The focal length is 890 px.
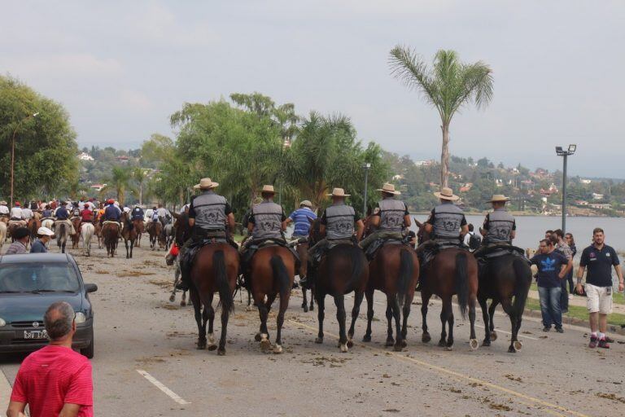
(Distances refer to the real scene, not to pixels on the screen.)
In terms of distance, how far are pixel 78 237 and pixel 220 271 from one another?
30223 mm

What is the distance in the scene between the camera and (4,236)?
39844 mm

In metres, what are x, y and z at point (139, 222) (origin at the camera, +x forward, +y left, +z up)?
(38.66, 7.50, -0.62)

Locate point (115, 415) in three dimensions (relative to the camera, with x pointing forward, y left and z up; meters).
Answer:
(9.58, 2.12, -2.22)

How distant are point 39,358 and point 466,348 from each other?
10817 mm

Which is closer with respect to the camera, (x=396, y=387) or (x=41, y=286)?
(x=396, y=387)

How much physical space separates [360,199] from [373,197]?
52.0 inches

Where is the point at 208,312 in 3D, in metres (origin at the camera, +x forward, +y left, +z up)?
(14.16, 1.65, -1.65)

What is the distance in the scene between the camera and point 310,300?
21406 mm

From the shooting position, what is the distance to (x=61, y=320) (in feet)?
17.8

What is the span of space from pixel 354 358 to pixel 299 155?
38.6 metres

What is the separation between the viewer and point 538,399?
35.4ft

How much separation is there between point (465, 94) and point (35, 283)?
2803 cm

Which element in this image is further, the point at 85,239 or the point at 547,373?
the point at 85,239

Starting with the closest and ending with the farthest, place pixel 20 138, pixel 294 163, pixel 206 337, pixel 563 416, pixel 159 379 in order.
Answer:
pixel 563 416
pixel 159 379
pixel 206 337
pixel 294 163
pixel 20 138

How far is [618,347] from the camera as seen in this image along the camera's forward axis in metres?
16.4

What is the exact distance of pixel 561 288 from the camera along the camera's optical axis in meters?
20.2

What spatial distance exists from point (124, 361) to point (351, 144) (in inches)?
1781

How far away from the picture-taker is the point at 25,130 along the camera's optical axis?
76.0 meters

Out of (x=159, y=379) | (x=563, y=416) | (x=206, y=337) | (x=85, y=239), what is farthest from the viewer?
(x=85, y=239)

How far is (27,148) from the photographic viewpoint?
77562 millimetres

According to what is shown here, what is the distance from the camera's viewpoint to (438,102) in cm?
3872

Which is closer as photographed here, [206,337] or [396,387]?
[396,387]
